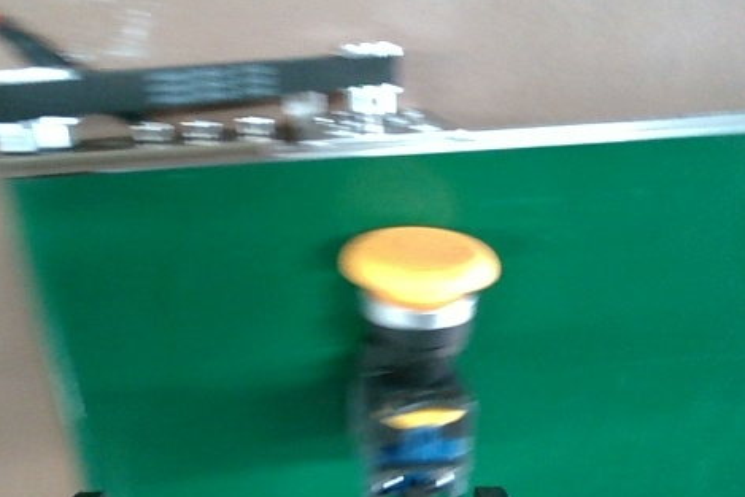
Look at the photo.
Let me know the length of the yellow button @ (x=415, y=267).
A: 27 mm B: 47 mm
B
